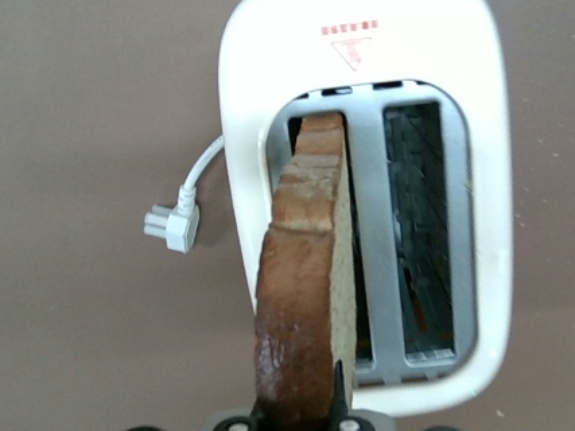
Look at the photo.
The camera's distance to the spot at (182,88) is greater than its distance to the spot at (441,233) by 142 mm.
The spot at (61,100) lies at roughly 395 mm from the camera.
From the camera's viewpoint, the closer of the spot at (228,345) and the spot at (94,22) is the spot at (94,22).
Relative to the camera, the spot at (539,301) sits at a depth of 412 mm.
